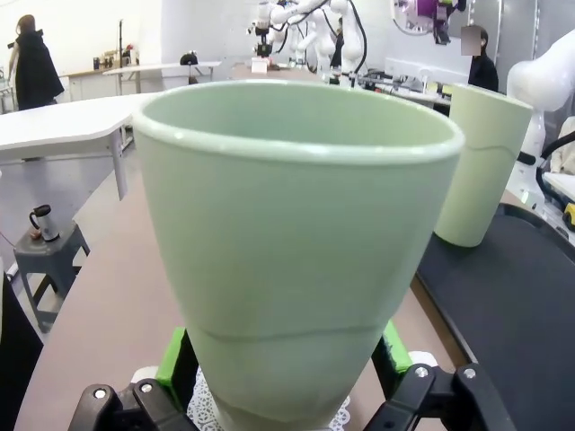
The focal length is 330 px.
Q1. What distance separates point (499, 13) from point (215, 184)? (Unit: cm) No need to be exact.
A1. 434 cm.

Q2. Determine whether point (215, 184) is located at a distance greater than 2 cm from the camera. True or false?
A2. True.

Q3. How much distance lies between point (543, 71) and point (63, 294), point to point? (Unit: cm) No need to be exact.
A3. 165 cm.

Q4. I need to know if point (499, 13) is closer than 600 cm to the camera. True or false?
A4. True.

Q5. Between point (134, 286) and point (467, 373), what's the distance? (Unit: cm) No need to be exact.
A5. 23 cm.

Q6. Point (467, 373) — depth? (Unit: cm) No need to be exact.
A6. 9 cm.

